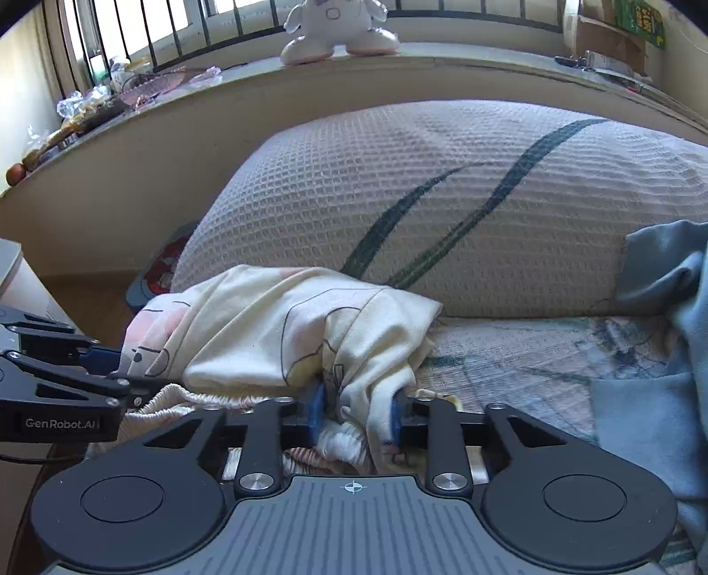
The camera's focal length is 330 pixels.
- Estimate the camera's range to the spot at (309, 289).
- 6.3 inches
- How far away does the ruffled elastic hem located at (186, 398) sit from the point where this was shot?
- 5.6 inches
- Length of the straight line joining the spot at (281, 153) and the ruffled elastic hem located at (186, 398)?
- 9.9 inches
- Need depth of the spot at (106, 155) from the camera.
- 21.4 inches
- The spot at (587, 330) vs the spot at (281, 153), which is nearer the lens?
- the spot at (587, 330)
- Along the viewing direction, how far away is the spot at (249, 58)?
- 30.8 inches
- I want to know how far the spot at (509, 155) is from the camera.
- 8.9 inches
- the depth at the spot at (521, 91)?
- 15.0 inches
